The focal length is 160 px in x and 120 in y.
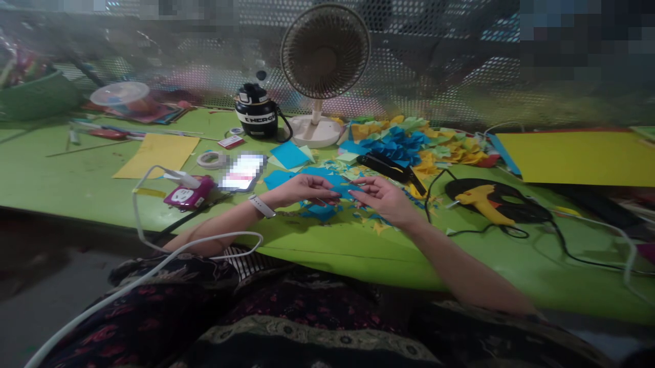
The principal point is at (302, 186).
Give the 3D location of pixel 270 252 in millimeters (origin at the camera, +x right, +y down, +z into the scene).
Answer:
(-61, 165, 300)

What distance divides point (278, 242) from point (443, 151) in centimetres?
55.7

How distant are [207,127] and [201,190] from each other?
0.357 metres

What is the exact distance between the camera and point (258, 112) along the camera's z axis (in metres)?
0.430

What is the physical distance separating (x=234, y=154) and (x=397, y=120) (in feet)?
1.773

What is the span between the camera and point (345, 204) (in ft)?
1.197

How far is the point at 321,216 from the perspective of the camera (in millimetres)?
348

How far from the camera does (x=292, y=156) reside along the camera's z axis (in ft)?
1.505

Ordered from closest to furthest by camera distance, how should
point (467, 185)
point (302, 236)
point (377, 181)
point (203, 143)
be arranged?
point (377, 181), point (302, 236), point (467, 185), point (203, 143)

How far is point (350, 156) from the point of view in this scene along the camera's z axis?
1.500ft

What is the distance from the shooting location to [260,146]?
492 millimetres

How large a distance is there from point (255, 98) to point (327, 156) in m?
0.269

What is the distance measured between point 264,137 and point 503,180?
701 mm

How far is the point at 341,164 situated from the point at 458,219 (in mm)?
315

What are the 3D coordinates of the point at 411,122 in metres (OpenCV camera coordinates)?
(0.346, -0.268, 0.506)

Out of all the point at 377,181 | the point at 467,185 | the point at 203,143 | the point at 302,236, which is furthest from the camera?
the point at 203,143

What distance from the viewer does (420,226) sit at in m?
0.242

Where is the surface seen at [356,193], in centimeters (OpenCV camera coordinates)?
(9.6, 1.9, 28.1)

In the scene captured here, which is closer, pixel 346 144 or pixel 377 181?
pixel 377 181

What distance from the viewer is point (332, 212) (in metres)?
0.352

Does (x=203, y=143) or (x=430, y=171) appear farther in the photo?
(x=203, y=143)

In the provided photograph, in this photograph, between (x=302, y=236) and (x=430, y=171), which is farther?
(x=430, y=171)

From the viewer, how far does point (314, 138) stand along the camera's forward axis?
0.481 m
